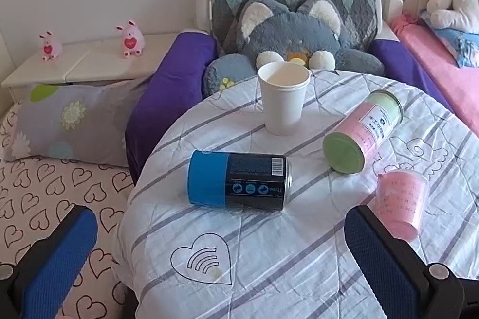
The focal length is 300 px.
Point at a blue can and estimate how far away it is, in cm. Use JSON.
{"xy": [221, 180], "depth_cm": 31.6}
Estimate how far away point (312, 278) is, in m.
0.263
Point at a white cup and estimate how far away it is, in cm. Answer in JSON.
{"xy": [280, 114], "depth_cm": 41.1}
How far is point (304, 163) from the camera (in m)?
0.389
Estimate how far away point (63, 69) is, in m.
1.286
